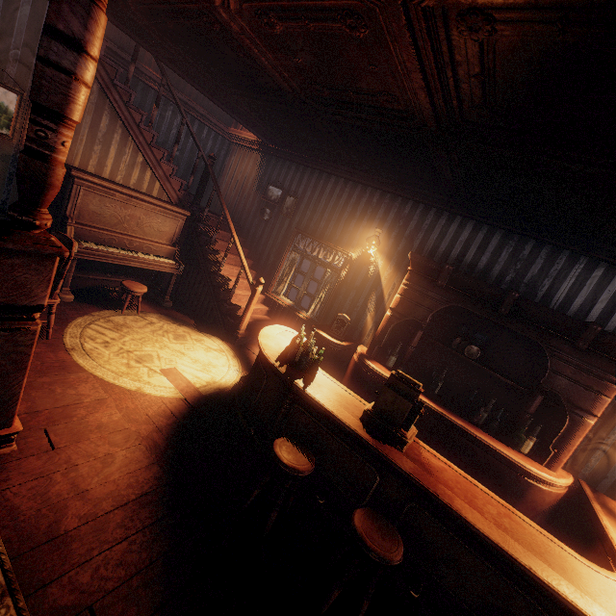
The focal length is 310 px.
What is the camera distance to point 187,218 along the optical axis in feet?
22.0

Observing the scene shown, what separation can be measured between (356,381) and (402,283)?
1823 millimetres

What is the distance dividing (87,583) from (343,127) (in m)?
5.18

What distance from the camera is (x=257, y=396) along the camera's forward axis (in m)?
3.67

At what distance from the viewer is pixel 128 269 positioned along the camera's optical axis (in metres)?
5.72

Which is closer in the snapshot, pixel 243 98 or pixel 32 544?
pixel 32 544

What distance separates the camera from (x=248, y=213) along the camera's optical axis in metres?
7.63

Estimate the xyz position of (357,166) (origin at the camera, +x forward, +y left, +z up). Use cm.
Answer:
(577, -93, 266)

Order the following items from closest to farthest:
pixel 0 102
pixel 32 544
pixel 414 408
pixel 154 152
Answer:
pixel 32 544 → pixel 414 408 → pixel 0 102 → pixel 154 152

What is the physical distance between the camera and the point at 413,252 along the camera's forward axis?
16.4 feet

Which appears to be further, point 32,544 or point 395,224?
point 395,224

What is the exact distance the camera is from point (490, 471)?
13.3 feet

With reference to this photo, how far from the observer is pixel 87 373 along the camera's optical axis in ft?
11.3

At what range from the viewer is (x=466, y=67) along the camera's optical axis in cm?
223

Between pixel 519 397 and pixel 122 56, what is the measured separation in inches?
349

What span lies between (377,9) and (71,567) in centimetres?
409

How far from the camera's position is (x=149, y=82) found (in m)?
6.12

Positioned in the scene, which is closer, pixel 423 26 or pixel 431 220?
pixel 423 26

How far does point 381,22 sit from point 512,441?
4.91m

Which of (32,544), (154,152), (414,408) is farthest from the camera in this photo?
(154,152)

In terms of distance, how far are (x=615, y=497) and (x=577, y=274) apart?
2.97 meters

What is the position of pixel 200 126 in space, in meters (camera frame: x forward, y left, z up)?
(7.34, 2.56, 4.32)

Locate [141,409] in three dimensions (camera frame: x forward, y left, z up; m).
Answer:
(3.32, 1.79, -1.09)
